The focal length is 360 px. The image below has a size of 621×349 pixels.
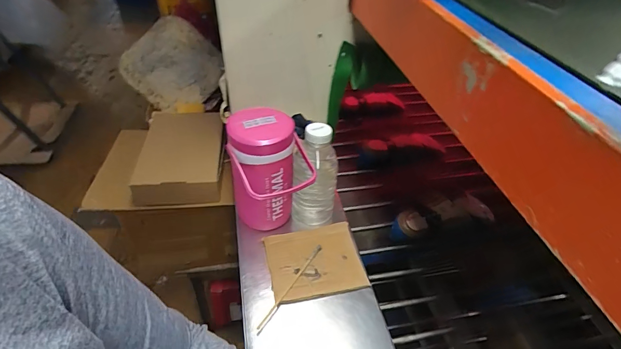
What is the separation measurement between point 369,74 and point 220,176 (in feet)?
1.428

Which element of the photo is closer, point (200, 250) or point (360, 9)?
point (360, 9)

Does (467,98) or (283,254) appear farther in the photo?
(283,254)

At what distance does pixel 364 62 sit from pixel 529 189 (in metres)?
0.523

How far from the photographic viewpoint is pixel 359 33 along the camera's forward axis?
0.774 meters

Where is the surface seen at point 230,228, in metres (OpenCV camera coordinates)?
(-0.224, 0.153, 1.004)

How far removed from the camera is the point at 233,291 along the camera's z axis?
122.3 cm

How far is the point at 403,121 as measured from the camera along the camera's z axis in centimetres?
120.9

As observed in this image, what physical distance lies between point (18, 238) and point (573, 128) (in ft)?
1.111

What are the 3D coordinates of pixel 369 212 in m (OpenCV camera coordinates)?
(0.153, 0.098, 0.919)

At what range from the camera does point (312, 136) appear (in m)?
0.656

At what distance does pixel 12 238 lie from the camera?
6.49 inches

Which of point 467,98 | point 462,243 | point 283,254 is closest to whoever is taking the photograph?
point 467,98

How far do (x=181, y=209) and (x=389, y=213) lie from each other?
53.3cm

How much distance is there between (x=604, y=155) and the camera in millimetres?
234

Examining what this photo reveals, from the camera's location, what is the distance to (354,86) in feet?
2.525

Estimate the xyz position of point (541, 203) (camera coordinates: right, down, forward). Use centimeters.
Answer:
(18.8, 2.3, 29.0)

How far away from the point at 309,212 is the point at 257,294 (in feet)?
0.662

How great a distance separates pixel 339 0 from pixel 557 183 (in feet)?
2.051

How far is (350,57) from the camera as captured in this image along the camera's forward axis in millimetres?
794

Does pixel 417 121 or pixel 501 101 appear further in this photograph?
pixel 417 121

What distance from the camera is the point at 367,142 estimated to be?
3.365ft

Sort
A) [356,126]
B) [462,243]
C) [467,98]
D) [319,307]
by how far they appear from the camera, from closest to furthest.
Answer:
[467,98]
[319,307]
[462,243]
[356,126]
